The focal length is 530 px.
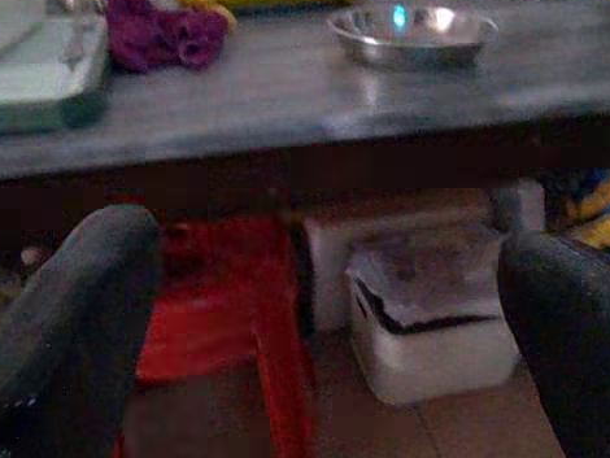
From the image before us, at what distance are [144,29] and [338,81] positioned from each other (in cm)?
18.1

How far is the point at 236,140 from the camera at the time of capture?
0.35 m

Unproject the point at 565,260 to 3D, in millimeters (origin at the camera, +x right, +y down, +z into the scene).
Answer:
(42, 5, 85)

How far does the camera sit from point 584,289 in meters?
0.08

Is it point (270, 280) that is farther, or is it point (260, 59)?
point (270, 280)

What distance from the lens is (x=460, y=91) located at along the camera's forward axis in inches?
15.84

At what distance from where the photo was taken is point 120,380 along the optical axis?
80mm

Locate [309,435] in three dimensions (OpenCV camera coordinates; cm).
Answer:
(0.7, 30.8, 79.4)

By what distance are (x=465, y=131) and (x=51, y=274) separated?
0.35 m

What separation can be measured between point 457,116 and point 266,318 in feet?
1.23

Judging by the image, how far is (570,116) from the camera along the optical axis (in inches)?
15.42

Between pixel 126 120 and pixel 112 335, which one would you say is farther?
pixel 126 120

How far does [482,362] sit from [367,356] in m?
0.22

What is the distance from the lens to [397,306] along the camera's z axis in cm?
84.4

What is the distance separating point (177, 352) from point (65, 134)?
0.34 meters

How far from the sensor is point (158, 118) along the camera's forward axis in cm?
36.9

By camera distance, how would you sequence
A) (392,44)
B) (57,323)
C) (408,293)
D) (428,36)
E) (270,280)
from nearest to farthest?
1. (57,323)
2. (392,44)
3. (428,36)
4. (270,280)
5. (408,293)

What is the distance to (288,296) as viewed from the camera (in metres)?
0.67

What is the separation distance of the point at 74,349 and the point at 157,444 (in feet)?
3.10

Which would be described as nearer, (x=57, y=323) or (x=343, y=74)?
(x=57, y=323)

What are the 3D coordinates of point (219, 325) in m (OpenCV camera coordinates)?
(-0.101, 0.114, 0.627)

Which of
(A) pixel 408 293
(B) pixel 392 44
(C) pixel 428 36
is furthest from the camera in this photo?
(A) pixel 408 293

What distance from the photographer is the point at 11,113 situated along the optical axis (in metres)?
0.34
